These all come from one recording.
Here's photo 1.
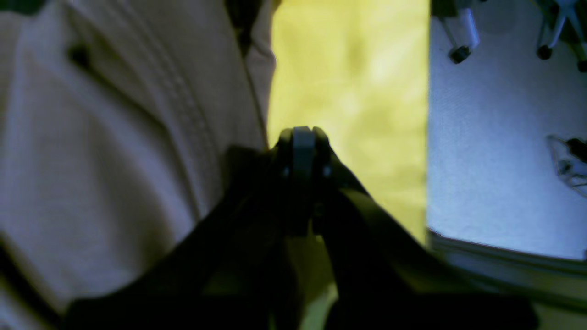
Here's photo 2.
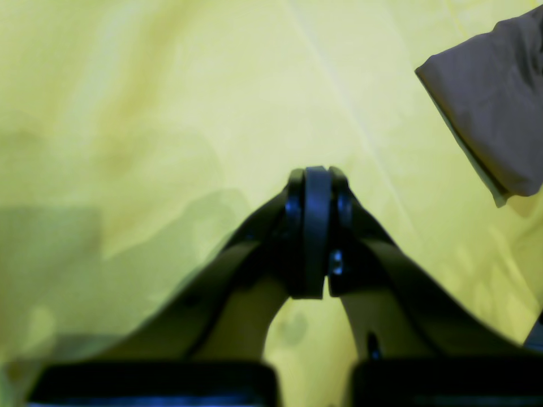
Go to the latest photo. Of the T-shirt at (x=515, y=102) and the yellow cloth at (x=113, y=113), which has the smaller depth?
Closer: the yellow cloth
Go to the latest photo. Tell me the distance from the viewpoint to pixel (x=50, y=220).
It's 14.7 cm away.
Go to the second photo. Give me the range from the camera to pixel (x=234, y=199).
17.7 cm, roughly.
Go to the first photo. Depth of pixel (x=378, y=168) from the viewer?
13.0 cm.
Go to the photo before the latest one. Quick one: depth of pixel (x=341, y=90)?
Approximately 13.3 cm.
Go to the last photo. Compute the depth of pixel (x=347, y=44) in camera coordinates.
The depth is 23.7 cm.
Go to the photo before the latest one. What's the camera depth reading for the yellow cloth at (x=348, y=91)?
Close to 13.4 cm.
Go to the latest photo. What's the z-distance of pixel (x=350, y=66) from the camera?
I'd estimate 23.3 cm.
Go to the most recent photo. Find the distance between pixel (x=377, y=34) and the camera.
It's about 25.5 cm away.
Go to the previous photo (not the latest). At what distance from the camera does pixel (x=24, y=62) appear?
I'd say 9.2 cm.
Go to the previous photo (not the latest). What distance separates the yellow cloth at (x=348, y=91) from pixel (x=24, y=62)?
Close to 13.7 cm.
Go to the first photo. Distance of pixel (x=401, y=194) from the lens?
Looks like 13.0 cm.
